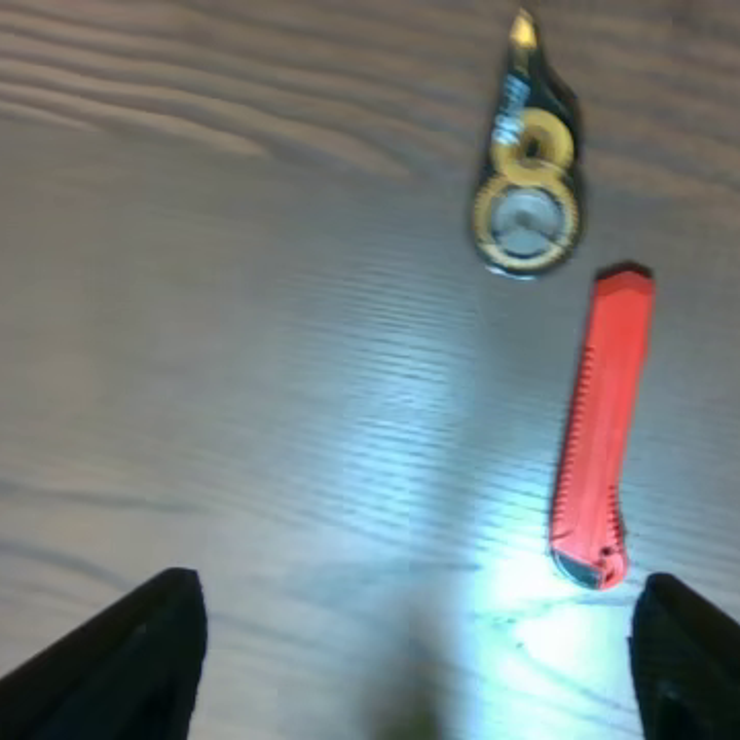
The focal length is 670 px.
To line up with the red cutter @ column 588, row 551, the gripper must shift right.
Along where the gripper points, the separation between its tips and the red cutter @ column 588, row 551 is 16.8cm.
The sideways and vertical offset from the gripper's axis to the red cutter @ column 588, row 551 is 8.1cm to the right and 13.7cm down.
